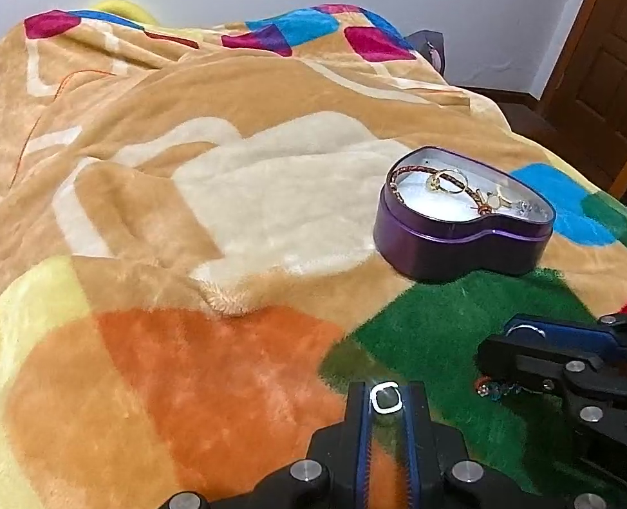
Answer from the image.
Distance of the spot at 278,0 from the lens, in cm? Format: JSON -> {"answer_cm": 121.1}
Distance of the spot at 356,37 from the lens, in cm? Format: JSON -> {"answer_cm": 64.4}
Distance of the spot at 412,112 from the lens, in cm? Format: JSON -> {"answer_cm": 33.8}
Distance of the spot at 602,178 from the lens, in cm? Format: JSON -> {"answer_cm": 149.8}
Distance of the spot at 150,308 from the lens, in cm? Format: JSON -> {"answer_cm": 14.6}
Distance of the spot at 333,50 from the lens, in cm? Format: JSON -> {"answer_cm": 64.0}
